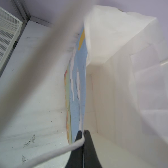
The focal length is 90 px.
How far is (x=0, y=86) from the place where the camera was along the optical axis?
33.9 cm

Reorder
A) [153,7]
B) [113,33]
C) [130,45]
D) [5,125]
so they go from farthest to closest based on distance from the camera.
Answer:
[5,125] → [153,7] → [130,45] → [113,33]

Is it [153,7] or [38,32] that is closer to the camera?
[153,7]

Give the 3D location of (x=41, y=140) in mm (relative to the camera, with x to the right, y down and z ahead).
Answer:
(-145, 181, 329)

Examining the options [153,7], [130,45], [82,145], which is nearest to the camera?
[82,145]

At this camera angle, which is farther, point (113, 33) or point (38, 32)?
point (38, 32)

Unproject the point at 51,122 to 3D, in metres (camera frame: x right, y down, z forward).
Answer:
(-0.119, 0.130, 0.343)

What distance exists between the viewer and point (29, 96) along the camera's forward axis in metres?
0.348

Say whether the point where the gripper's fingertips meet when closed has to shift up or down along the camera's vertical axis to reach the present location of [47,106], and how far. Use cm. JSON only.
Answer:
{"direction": "down", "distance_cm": 2.9}

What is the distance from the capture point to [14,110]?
1.091 feet

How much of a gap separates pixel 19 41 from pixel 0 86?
0.176 m

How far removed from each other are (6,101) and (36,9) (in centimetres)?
35.8

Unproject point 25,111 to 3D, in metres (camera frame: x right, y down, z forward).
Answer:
(-0.208, 0.091, 0.337)

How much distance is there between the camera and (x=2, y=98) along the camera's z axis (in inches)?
13.12

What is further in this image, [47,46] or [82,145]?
[47,46]

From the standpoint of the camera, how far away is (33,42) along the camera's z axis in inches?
15.22

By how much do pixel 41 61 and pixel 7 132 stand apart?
0.258 meters

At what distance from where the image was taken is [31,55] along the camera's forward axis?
0.376 meters

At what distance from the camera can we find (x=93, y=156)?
0.064 m

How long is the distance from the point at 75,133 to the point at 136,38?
18.3cm

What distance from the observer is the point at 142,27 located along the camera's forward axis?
0.504 ft

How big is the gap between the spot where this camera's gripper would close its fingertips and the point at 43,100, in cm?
29.8

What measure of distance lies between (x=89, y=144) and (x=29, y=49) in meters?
0.417

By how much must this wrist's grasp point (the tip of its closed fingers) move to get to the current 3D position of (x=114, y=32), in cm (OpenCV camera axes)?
(5.3, -13.1, 6.5)

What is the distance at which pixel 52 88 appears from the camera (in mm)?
365

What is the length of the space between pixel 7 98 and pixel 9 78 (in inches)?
2.70

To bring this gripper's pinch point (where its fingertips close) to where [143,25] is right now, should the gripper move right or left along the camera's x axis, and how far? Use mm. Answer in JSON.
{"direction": "right", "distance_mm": 97}
